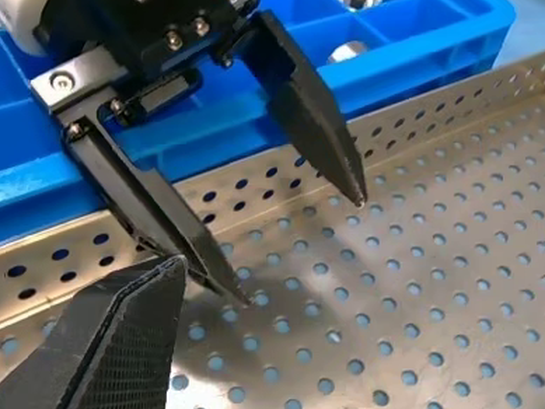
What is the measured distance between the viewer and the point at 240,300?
17.6 centimetres

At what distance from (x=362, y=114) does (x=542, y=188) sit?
11.5 centimetres

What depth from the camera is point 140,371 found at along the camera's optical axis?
8.0 centimetres

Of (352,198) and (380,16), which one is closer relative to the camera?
(352,198)

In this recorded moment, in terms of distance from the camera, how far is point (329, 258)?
0.245 m

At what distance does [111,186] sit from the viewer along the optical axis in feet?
0.546

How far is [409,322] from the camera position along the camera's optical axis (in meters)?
0.228

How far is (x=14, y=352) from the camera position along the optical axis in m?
0.204

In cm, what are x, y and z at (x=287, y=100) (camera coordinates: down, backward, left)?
(-3.7, -19.6, -0.5)

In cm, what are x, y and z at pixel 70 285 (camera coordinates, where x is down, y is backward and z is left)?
(3.1, -21.7, 7.7)

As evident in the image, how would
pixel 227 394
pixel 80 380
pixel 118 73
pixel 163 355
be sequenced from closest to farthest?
pixel 80 380 → pixel 163 355 → pixel 118 73 → pixel 227 394

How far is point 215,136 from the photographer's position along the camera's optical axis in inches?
8.54

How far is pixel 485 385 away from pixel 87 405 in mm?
188

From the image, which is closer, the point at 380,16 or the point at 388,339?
the point at 388,339

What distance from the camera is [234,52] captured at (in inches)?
7.85

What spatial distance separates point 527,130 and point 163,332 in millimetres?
297

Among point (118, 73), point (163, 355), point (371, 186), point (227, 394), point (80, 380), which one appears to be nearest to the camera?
point (80, 380)

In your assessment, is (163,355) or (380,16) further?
(380,16)

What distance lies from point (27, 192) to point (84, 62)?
45 millimetres

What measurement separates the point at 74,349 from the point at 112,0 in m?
0.117

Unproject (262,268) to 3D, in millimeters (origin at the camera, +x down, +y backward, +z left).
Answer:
(27, -238, 4)

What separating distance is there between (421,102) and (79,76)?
169mm

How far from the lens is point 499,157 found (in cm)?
30.4
